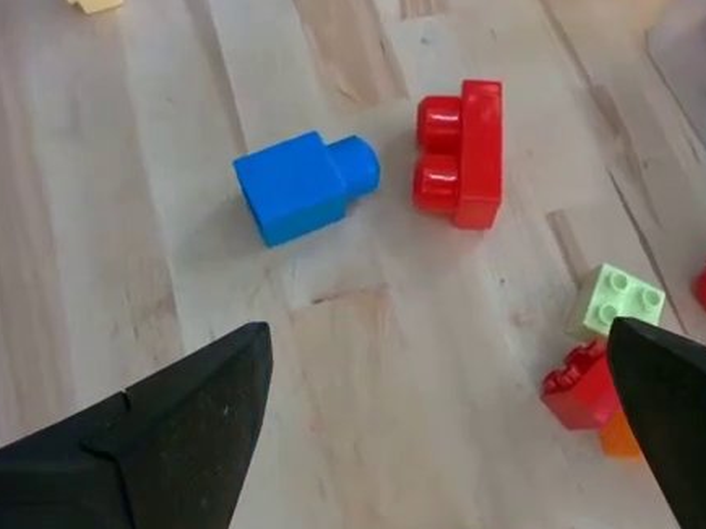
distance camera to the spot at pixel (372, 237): 0.247 m.
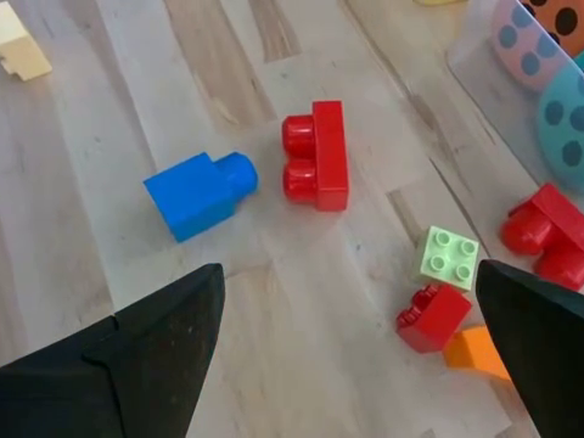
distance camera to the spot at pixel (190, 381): 0.086 m.
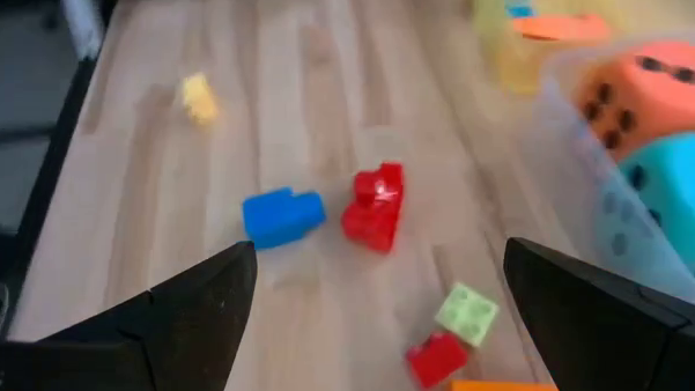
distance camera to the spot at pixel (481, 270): 0.277 m.
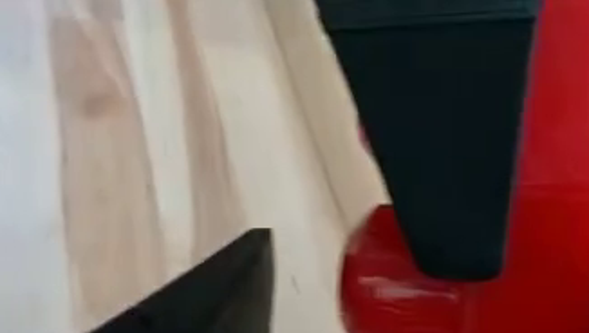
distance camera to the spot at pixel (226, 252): 0.096 m.
